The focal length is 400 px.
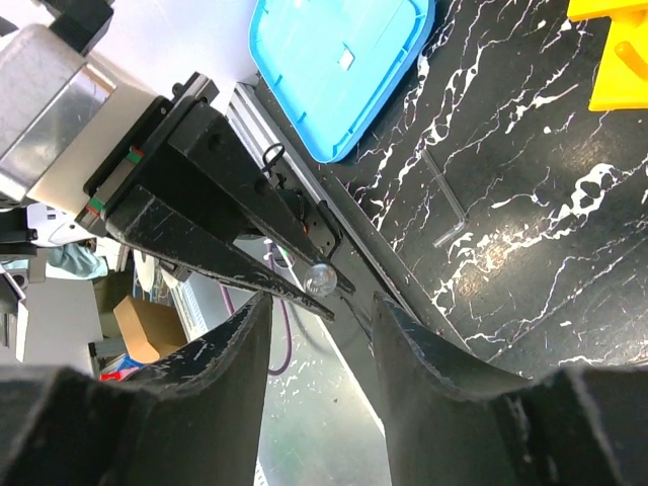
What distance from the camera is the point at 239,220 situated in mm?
212

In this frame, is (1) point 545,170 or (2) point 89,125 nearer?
(2) point 89,125

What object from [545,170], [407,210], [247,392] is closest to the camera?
[247,392]

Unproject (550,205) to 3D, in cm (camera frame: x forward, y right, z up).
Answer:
(33.4, 18.9, 3.6)

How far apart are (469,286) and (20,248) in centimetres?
47.8

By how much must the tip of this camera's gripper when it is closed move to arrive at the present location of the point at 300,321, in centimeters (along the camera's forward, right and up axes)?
(45.9, -4.1, -9.4)

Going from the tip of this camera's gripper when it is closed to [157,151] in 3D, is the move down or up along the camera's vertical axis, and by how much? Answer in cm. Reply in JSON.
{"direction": "up", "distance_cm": 5.7}

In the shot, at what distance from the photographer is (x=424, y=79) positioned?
42.5cm

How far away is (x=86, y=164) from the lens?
0.15m

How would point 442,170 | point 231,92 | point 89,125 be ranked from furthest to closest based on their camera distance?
point 231,92 → point 442,170 → point 89,125

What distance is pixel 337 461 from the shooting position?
55.1cm

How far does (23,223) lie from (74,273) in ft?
3.77

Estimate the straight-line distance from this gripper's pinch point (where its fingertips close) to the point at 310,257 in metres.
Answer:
0.05

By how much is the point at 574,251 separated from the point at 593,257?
14mm

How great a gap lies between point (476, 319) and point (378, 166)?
210 mm

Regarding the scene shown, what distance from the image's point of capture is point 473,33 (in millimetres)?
381

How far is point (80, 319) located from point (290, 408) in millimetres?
1966

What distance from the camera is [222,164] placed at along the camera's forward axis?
0.17 m

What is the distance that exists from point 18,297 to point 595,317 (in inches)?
32.01

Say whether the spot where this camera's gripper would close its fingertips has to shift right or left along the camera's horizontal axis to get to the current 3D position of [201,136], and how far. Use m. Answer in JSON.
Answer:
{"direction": "left", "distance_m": 0.047}

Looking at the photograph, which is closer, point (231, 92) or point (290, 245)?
point (290, 245)

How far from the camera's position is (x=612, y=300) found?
0.992ft

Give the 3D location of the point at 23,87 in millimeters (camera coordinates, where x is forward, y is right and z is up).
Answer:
(98, -76, 40)

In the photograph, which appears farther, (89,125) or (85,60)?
(89,125)

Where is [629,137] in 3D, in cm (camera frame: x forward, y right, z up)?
(29.1, 22.3, 8.2)

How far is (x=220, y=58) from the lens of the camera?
69.5 centimetres

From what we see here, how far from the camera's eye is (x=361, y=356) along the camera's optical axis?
50.8 cm
